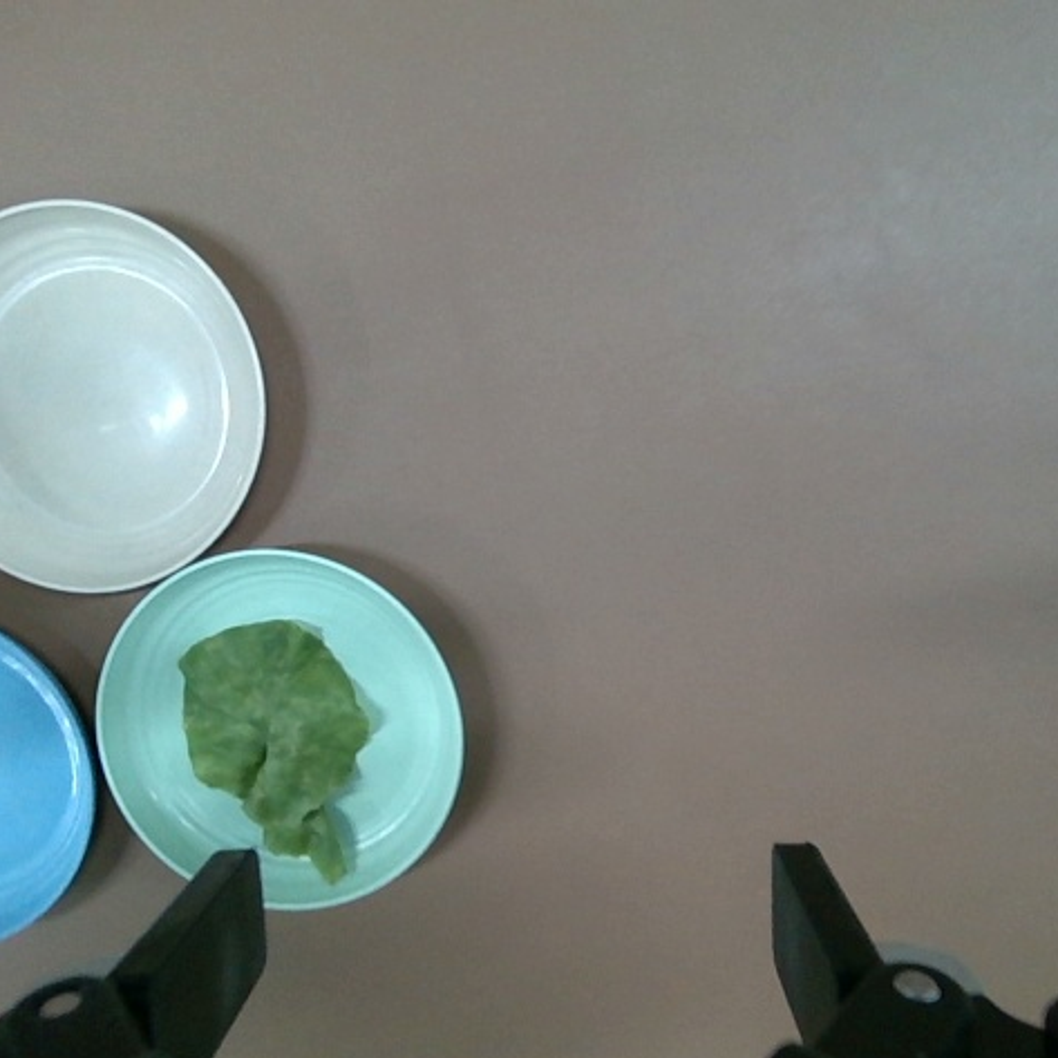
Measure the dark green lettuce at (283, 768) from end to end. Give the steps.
Physical size ≈ 12.8 cm
Opposite edges: (259, 622), (298, 856)
Apparent size = √((298 - 259)² + (856 - 622)²) = 237 px
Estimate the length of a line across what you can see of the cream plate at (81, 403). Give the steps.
Physical size ≈ 19.5 cm
Opposite edges: (78, 202), (78, 591)
Apparent size = 591 - 202 = 389 px
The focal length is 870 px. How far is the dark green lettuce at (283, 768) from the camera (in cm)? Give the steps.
Depth = focal length × physical size / apparent size = 870 × 12.8 / 237 = 47.0 cm
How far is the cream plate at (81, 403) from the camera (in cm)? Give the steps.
Depth = focal length × physical size / apparent size = 870 × 19.5 / 389 = 43.6 cm
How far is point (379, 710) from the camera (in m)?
0.463
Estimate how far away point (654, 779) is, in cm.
46.6
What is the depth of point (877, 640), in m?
0.449
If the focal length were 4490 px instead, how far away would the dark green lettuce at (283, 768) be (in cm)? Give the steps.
Depth = focal length × physical size / apparent size = 4490 × 12.8 / 237 = 242.5 cm
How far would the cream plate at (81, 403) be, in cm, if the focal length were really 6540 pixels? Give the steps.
Depth = focal length × physical size / apparent size = 6540 × 19.5 / 389 = 327.8 cm
